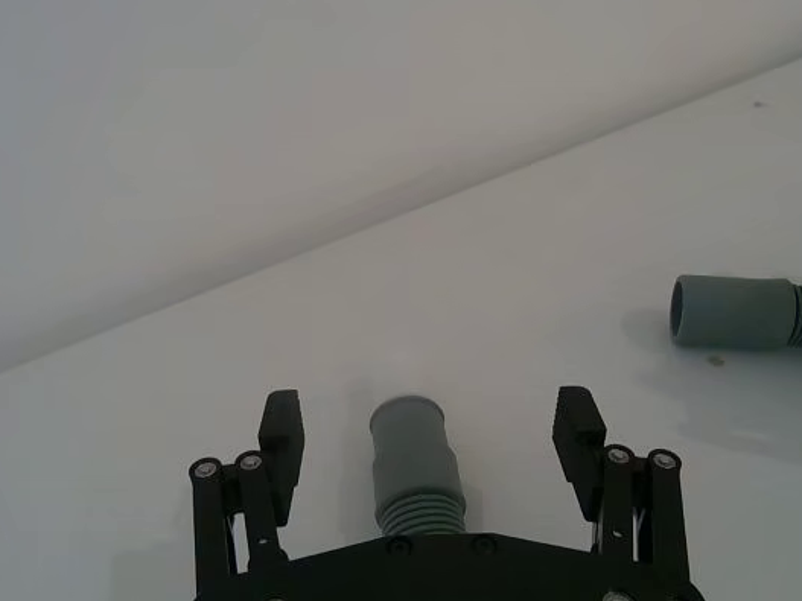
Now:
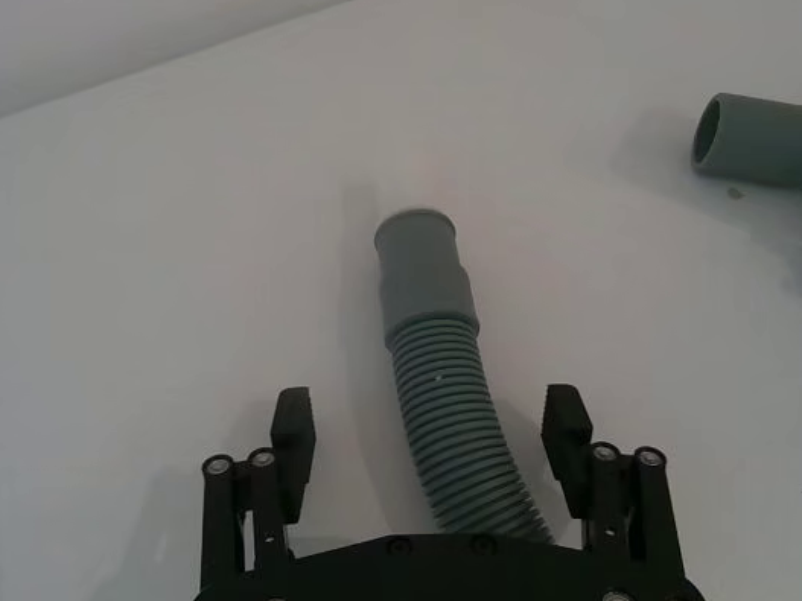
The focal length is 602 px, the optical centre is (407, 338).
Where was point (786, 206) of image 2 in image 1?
[771, 368]
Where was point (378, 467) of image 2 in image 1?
out of view
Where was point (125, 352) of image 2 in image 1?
[144, 543]
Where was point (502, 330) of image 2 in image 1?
[495, 505]
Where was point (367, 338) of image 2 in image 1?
[366, 519]
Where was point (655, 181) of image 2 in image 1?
[638, 356]
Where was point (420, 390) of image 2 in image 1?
hidden
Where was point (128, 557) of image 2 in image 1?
out of view
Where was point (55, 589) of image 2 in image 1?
out of view
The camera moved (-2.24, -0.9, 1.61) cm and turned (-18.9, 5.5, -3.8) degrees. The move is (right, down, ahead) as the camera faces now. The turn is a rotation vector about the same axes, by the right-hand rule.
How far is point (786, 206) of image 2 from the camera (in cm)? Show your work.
In image 1: (771, 368)
Lens distortion: small
With the camera's turn undone = (771, 368) rotated by (18.9, -5.5, 3.8) degrees = (710, 191)
Shift in x = 710 − 786 = -76 px
Pixels from centre = 710 − 407 = 303 px
Depth = (focal length × move right − pixels from centre × move ahead) / shift = (602 × (-2.24) − 303 × 1.61) / (-76) = (-1348.48 − 487.83) / (-76) = -1836.31 / (-76) = 24.2 cm
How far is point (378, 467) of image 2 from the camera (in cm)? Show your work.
In image 1: out of view, so can't triangulate
Estimated depth ≈ 17.1 cm
